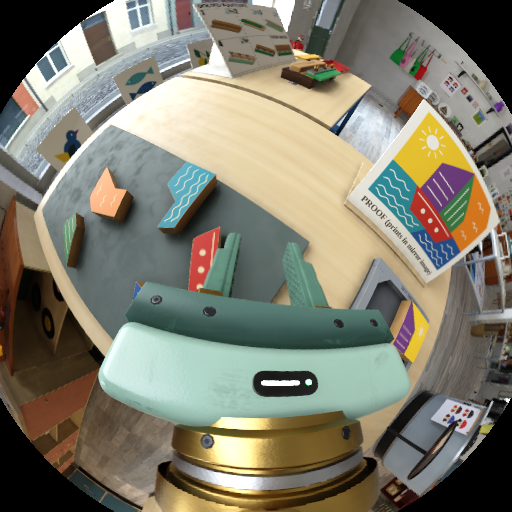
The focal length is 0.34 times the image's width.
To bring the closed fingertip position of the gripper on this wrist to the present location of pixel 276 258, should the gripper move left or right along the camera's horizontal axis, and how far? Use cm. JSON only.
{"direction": "right", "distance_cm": 2.0}

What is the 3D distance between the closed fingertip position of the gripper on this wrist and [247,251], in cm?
6.6

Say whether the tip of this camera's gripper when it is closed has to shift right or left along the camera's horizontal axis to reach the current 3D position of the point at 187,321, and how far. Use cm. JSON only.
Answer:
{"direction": "left", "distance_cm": 2.8}

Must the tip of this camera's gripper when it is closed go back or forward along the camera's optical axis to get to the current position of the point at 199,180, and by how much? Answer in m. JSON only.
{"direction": "forward", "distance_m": 0.051}

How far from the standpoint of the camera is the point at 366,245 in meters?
0.247

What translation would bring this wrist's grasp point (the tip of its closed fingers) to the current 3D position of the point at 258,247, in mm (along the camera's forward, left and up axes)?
(66, 3, 3)

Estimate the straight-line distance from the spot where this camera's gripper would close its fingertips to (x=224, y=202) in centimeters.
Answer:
10.9

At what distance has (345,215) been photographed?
253 mm

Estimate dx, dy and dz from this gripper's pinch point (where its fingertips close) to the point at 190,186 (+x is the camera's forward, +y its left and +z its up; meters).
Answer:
(0.049, 0.089, 0.081)

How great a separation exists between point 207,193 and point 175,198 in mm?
44

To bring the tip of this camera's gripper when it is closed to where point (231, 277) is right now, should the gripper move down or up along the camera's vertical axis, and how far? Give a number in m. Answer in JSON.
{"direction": "down", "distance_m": 0.019}

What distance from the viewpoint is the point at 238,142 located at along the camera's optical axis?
26.1 centimetres

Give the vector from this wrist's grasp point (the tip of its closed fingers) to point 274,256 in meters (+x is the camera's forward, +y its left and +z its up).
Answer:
(0.066, -0.017, -0.008)

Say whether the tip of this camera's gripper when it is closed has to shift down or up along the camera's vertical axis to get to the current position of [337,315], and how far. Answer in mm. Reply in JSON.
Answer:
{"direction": "down", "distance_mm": 32}

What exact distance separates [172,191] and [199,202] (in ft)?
0.129

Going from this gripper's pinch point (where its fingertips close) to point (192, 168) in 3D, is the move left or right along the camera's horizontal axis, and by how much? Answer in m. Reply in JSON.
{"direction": "left", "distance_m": 0.091}

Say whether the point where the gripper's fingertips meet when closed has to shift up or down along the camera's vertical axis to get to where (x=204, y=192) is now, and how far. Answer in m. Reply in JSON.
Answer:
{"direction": "up", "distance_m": 0.075}

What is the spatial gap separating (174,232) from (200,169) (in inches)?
3.56

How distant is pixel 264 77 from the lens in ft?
1.098

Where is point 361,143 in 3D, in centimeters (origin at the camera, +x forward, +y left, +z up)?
(144.5, -118.4, 126.3)
